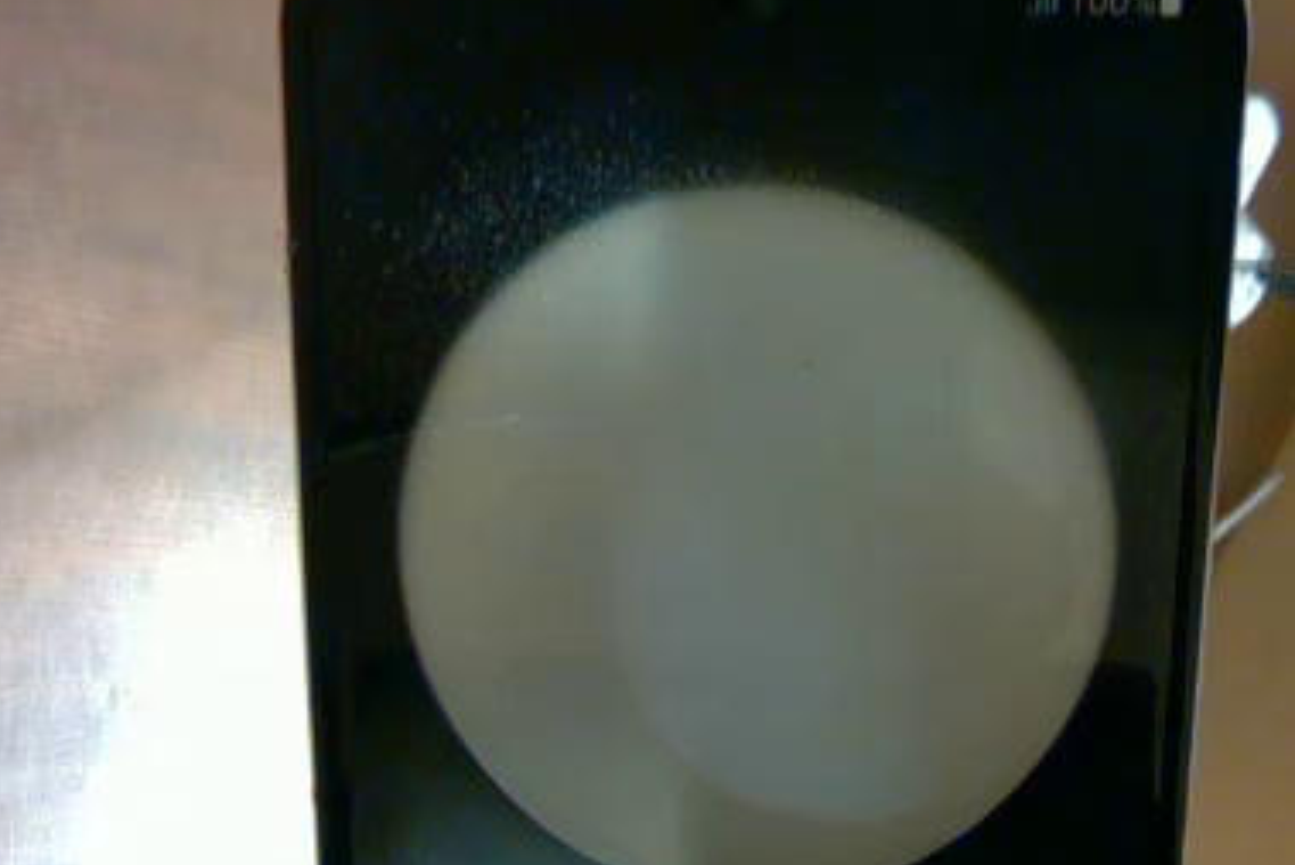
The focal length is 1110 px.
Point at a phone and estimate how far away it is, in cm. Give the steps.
Location: (845, 193)
Edges: (309, 588), (1204, 588)
Size in pixels = 1204 − 309 = 895 px
True size ≈ 7.3 cm
Depth = focal length × true size / size in pixels = 1110 × 7.3 / 895 = 9.1 cm
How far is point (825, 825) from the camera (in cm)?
9.3
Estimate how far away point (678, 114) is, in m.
0.084
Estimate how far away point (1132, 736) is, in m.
0.093
